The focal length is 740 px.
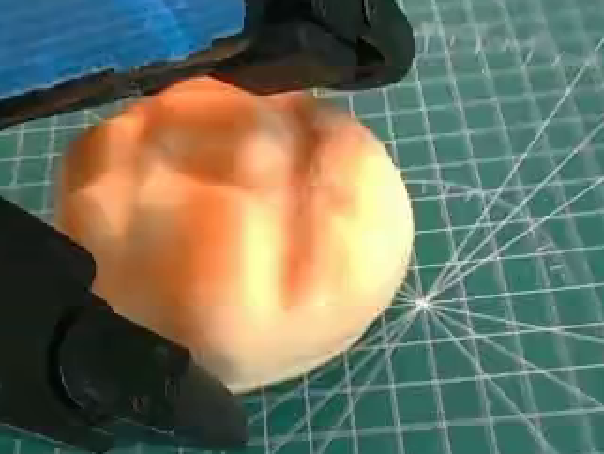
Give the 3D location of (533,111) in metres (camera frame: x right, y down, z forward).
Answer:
(0.062, -0.031, 0.201)

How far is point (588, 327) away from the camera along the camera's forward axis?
16.7 cm

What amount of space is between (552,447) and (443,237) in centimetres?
5.5

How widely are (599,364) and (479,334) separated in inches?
1.02

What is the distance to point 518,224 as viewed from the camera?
0.183 metres

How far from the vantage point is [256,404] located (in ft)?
0.538

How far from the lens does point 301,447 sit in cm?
15.8

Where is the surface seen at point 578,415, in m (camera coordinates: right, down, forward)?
(0.058, 0.040, 0.157)

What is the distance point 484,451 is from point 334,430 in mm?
32

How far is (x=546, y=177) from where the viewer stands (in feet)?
0.621

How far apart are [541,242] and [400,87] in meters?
0.060

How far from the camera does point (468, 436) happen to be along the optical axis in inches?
6.16

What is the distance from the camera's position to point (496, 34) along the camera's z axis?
0.710 ft

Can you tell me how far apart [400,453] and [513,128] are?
0.092m

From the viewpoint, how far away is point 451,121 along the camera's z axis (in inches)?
7.93

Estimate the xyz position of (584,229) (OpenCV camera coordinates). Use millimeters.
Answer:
(68, 1, 181)

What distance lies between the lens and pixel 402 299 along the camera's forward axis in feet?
0.571
